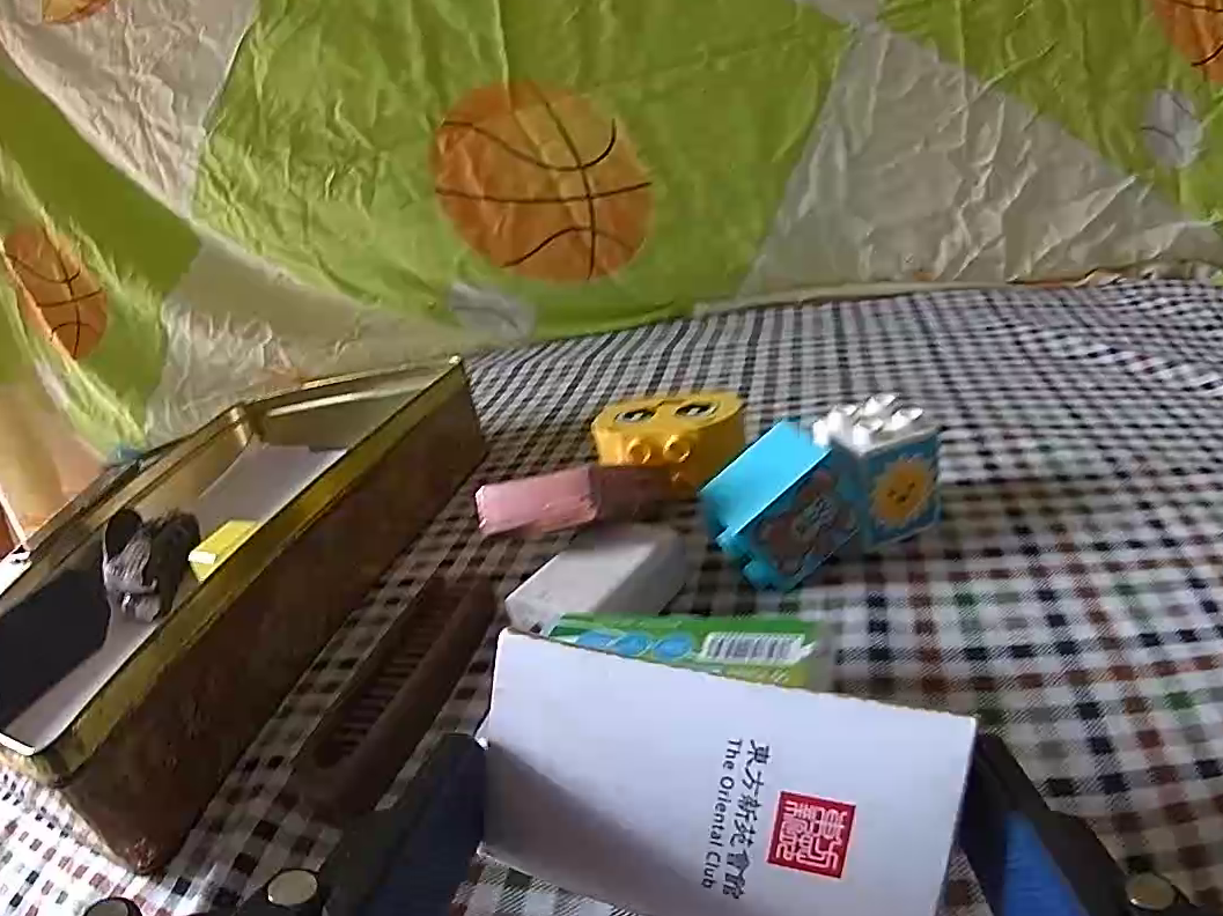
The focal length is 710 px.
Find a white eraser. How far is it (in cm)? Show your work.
Location: (611, 575)
Endpoints: (510, 593), (695, 558)
Size in pixels = sqrt((695 - 510)^2 + (593 - 558)^2) = 188 px
True size: about 6.0 cm
Distance from the camera = focal length * true size / size in pixels = 710 * 6.0 / 188 = 22.7 cm
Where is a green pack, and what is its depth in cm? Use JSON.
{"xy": [698, 648], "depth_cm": 17.0}
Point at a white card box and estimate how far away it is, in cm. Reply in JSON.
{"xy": [727, 804], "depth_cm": 9.7}
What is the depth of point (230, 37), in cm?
34.2
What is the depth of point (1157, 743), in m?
0.15
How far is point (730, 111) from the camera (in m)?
0.42
